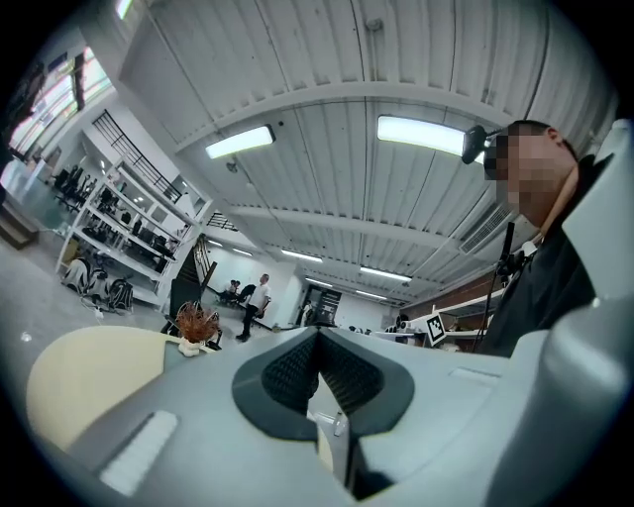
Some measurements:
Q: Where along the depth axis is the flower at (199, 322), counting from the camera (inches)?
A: Somewhere near 22.4 inches.
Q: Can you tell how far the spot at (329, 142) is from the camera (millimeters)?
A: Somewhere near 1484 millimeters.
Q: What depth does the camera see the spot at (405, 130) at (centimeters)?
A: 82.9 centimeters from the camera.
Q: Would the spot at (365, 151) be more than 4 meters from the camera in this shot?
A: no
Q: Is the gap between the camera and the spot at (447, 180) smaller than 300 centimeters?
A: yes
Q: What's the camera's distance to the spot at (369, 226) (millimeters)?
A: That's 2446 millimeters.
